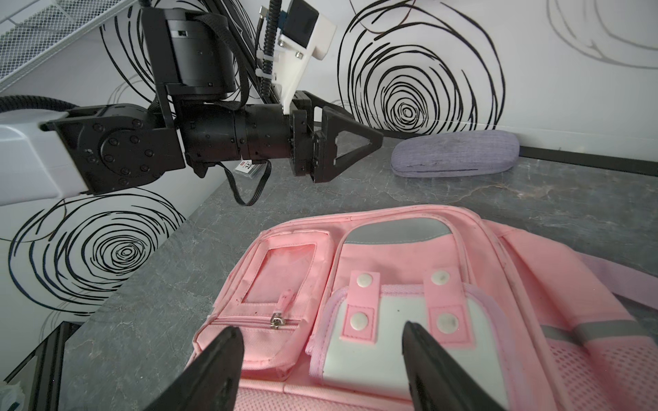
[request] If the gripper's fingertips can go 5.2 cm, is the bag at (330, 281) close enough to reach in a straight line?
[reply] no
[request] The grey-lilac fabric case at (467, 153) doesn't move. Which way, right or left, does the bag at (330, 281) need to travel in the image to reach it?
[reply] right
[request] Relative to where the bag at (330, 281) is in the frame, is the grey-lilac fabric case at (467, 153) up or down?
[reply] up
